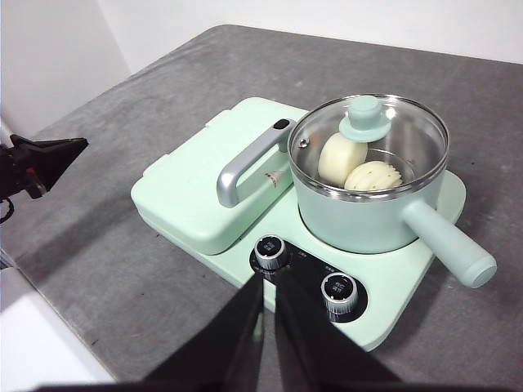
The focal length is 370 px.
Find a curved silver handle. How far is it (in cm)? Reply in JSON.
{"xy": [276, 134], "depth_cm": 43.7}
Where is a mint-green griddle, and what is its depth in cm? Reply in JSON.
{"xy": [175, 198], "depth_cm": 44.7}
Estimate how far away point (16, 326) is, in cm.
46.2
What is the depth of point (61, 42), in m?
1.352
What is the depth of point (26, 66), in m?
1.304
